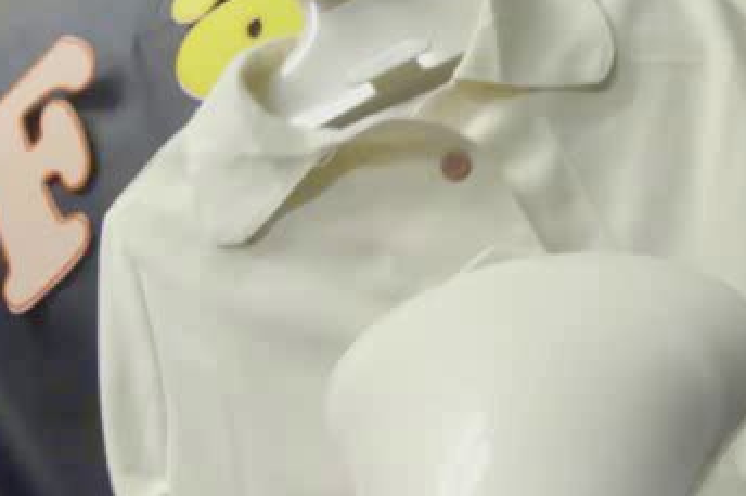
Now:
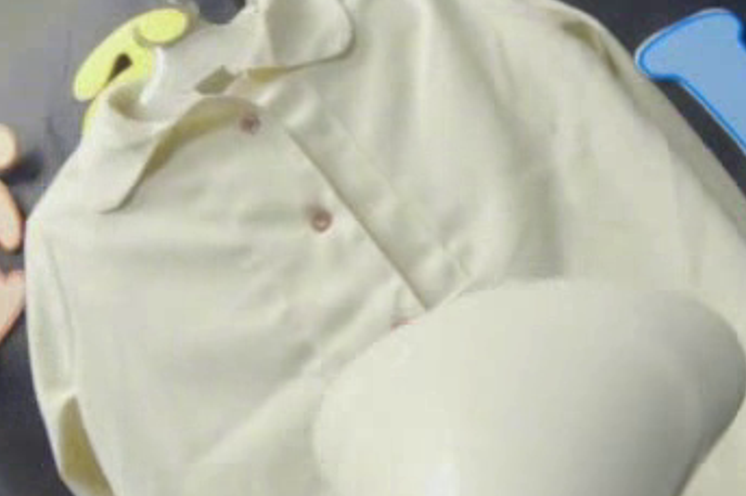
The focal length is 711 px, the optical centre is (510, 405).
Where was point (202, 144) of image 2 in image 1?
[379, 175]
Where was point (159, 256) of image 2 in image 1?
[298, 335]
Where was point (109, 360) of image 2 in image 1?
[220, 469]
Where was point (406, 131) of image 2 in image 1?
[684, 226]
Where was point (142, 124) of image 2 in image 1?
[285, 119]
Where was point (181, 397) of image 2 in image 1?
out of view
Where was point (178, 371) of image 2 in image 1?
out of view
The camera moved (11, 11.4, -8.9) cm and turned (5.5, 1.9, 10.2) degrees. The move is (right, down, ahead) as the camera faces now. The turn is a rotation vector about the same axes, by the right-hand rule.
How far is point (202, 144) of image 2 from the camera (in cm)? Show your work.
Same point in image 1: (379, 175)
Lens distortion: too large to triangulate
Depth by eye: about 39.0 cm
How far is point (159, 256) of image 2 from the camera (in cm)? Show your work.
Same point in image 1: (298, 335)
Lens distortion: too large to triangulate
Depth by eye: about 38.3 cm
